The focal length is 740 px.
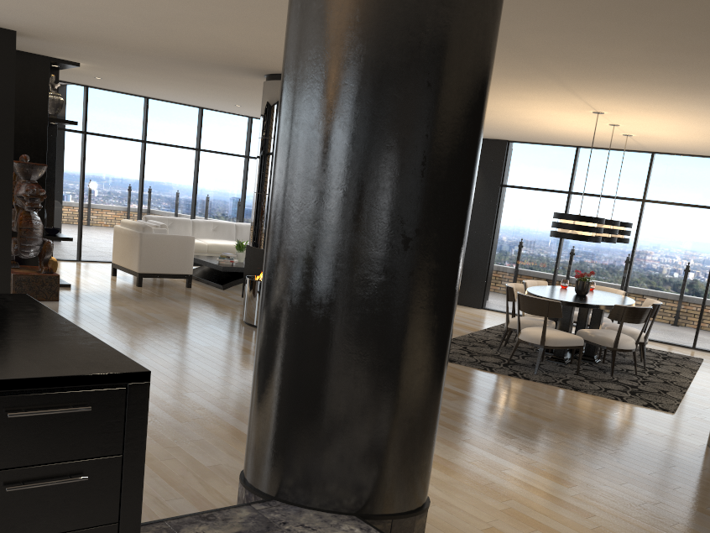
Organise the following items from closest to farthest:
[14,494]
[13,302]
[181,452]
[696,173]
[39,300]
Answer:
[14,494], [13,302], [181,452], [39,300], [696,173]

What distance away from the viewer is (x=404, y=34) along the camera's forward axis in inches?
118

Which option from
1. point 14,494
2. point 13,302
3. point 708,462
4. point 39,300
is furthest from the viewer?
point 39,300

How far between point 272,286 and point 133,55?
227 inches

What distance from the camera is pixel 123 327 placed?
24.7ft

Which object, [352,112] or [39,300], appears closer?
[352,112]

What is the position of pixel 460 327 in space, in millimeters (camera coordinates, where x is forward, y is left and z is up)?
(10168, -1449, -844)

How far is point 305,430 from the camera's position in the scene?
10.4ft

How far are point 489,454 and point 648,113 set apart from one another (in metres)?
4.38

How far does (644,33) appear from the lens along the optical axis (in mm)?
4600

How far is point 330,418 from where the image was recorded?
3.14 m

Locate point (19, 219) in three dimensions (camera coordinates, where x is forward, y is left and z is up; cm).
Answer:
(834, 372, 51)

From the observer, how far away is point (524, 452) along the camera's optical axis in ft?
16.6

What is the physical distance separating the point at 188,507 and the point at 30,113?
690cm

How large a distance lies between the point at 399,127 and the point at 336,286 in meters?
0.68

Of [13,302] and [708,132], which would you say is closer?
[13,302]

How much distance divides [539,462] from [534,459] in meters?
0.05

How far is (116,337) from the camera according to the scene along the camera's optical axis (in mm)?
7027

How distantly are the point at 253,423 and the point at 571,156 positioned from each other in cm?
951

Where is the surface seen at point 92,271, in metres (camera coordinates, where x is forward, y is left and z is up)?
(11.21, 3.94, -0.08)

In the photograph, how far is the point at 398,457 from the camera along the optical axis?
10.5ft

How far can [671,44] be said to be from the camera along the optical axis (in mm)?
4794

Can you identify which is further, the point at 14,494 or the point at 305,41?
the point at 305,41
